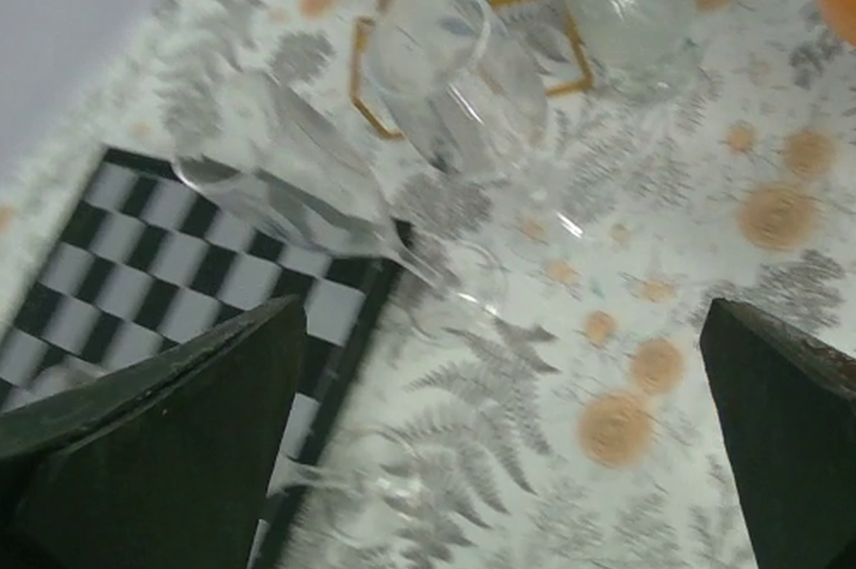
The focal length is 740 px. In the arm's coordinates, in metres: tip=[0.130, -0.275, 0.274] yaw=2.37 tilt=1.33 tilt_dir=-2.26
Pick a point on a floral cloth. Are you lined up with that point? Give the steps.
Floral cloth: pixel (841, 187)
Going straight down, the gripper lands at: (675, 470)
Offset right in the image ≈ 0.104 m
Offset up in the image ≈ 0.143 m
Image right, in the arm's axes = (cos(yaw), sin(yaw)) = (cos(2.37), sin(2.37)) = (-0.717, 0.697)
Image up, in the arm's axes = (-sin(yaw), cos(yaw)) = (-0.697, -0.717)
Move = offset right × image right + offset up × image up = 0.104 × (-0.717, 0.697) + 0.143 × (-0.697, -0.717) = (-0.174, -0.030) m
Goal = tip + move = (0.130, -0.275) + (-0.174, -0.030) = (-0.044, -0.305) m
Distance to move = √((-0.174)² + (-0.030)²) = 0.177 m
Lined up (within 0.02 m)? 0.177 ≥ 0.02, so no
